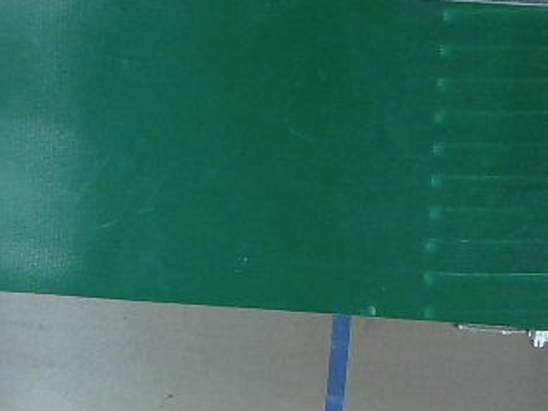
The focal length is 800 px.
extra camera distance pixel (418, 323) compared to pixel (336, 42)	3 inches
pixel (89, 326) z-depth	17 inches
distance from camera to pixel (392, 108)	15 inches
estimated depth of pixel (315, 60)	15 inches
